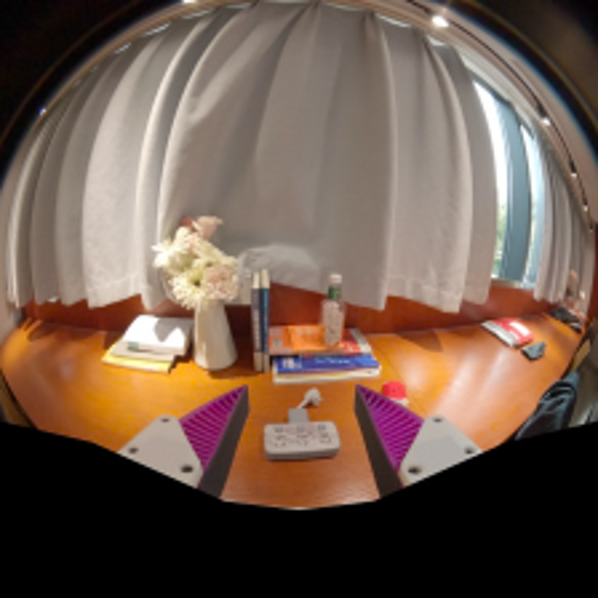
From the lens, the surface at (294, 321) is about 75.9 centimetres away.
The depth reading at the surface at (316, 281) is 70.2 centimetres.
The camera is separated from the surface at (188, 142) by 40.8 centimetres.
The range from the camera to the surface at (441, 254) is 62.2 centimetres.
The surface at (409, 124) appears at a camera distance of 55.2 centimetres.
